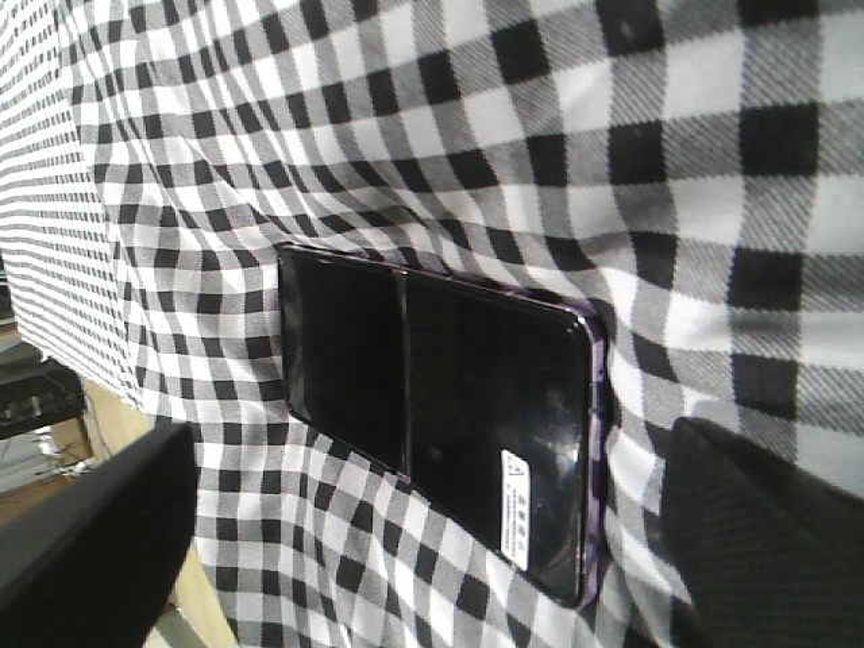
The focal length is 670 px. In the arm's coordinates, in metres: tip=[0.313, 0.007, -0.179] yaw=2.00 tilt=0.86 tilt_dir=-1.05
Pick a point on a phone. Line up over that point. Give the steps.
Phone: at (434, 419)
Spot straight below the gripper: (603, 382)
Gap right in the picture ≈ -0.055 m
Gap up in the picture ≈ -0.039 m
Picture right, in the arm's axes = (cos(yaw), sin(yaw)) = (cos(2.00), sin(2.00)) = (-0.416, 0.909)
Picture up, in the arm's axes = (-sin(yaw), cos(yaw)) = (-0.909, -0.416)
Move = gap right · picture right + gap up · picture up = -0.055 · (-0.416, 0.909) + (-0.039) · (-0.909, -0.416) = (0.058, -0.034) m
New position = tip + move = (0.313, 0.007) + (0.058, -0.034) = (0.371, -0.027) m
Length of the move = √(0.058² + (-0.034)²) = 0.067 m
Lined up already (within 0.02 m)? 0.067 ≥ 0.02, so no
